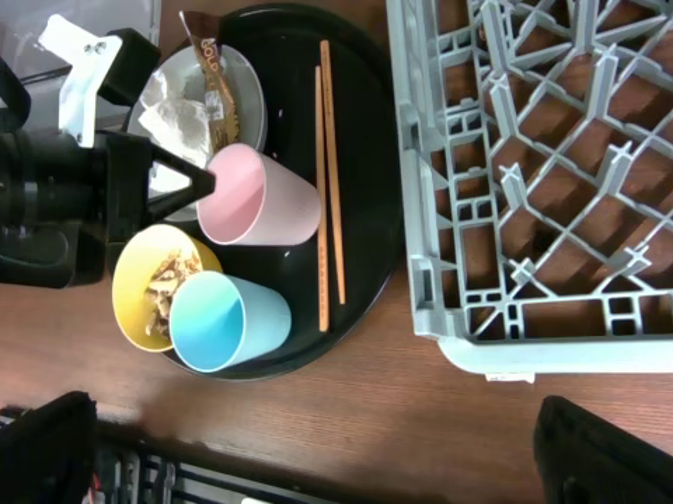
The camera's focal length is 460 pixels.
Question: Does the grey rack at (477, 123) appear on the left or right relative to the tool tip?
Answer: Right.

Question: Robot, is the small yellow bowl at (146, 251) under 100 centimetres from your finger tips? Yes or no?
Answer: Yes.

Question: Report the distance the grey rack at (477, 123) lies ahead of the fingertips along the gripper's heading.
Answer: Roughly 283 millimetres.

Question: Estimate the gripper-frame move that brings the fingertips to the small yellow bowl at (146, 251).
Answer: 170 millimetres to the left, 120 millimetres down, 345 millimetres forward.

